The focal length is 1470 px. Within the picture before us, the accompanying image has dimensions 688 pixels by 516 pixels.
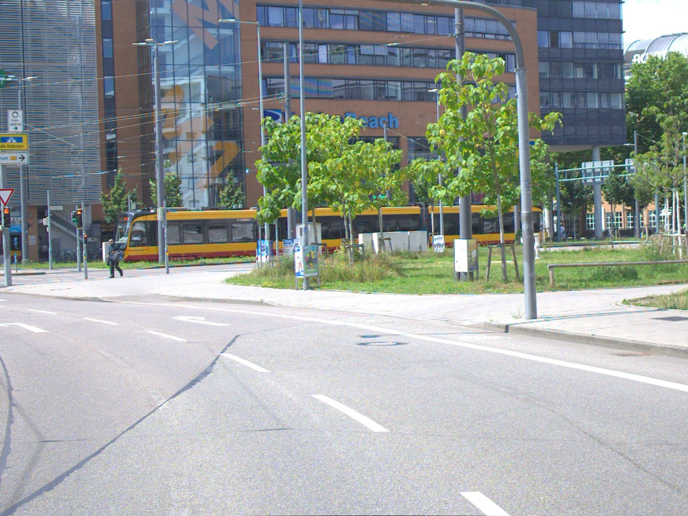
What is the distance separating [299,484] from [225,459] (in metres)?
1.29

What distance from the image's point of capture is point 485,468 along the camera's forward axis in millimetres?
10156

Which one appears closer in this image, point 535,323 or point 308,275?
point 535,323

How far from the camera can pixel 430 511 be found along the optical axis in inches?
329

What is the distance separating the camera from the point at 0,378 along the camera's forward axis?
1729cm

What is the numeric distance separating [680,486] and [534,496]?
0.98 metres

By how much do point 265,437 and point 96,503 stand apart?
2.87 metres

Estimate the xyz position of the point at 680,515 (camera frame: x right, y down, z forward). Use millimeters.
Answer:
(1865, 1419, 8162)

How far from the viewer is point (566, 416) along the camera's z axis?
42.5 ft

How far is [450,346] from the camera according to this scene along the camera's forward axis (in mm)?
21788

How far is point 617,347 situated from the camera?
68.5 feet

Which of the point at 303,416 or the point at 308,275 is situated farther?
the point at 308,275

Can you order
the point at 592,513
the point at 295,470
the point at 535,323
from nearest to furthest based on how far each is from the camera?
1. the point at 592,513
2. the point at 295,470
3. the point at 535,323

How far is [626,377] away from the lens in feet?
54.4

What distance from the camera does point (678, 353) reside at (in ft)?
62.5

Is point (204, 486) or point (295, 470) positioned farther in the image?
point (295, 470)

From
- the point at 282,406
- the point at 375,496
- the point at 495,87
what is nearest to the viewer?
the point at 375,496

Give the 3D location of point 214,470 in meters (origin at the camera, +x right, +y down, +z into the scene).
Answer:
(-0.89, 1.45, 10.17)

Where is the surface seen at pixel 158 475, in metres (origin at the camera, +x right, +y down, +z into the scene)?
(-1.25, 1.45, 9.89)

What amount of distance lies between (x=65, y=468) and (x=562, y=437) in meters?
3.85

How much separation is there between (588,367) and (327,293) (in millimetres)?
23441

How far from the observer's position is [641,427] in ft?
39.7

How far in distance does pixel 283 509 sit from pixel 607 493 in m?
2.02
